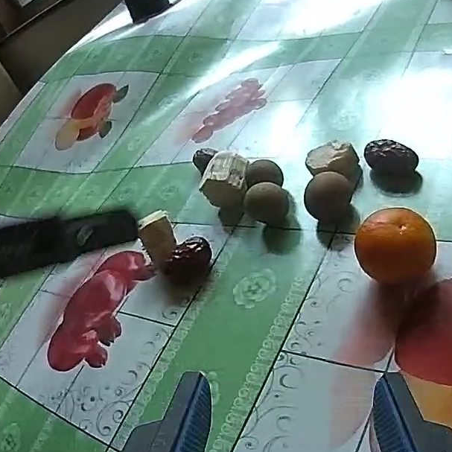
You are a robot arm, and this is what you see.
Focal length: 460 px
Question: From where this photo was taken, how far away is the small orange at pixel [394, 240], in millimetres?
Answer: Around 178 millimetres

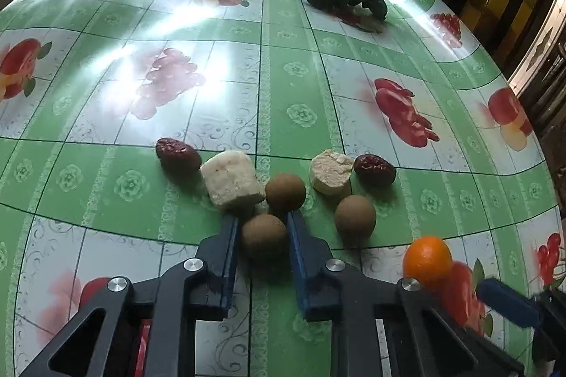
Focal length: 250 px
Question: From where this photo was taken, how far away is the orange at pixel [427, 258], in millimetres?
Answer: Around 105 millimetres

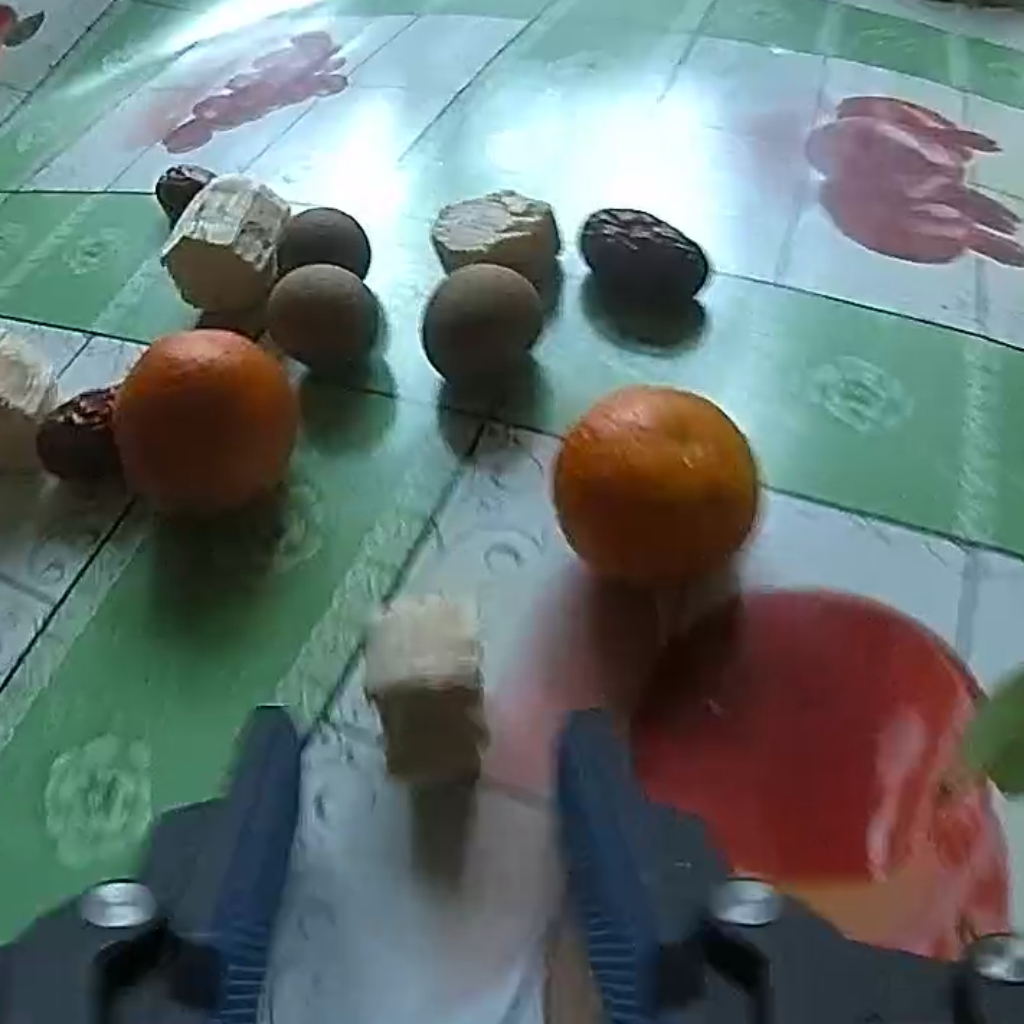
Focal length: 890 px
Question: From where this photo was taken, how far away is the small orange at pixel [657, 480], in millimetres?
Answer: Around 128 millimetres

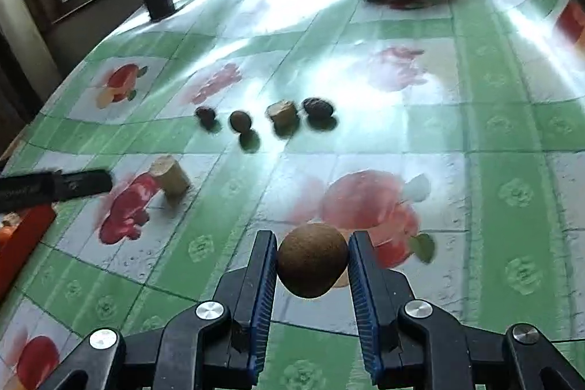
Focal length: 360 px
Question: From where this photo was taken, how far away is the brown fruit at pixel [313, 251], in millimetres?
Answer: Around 108 millimetres

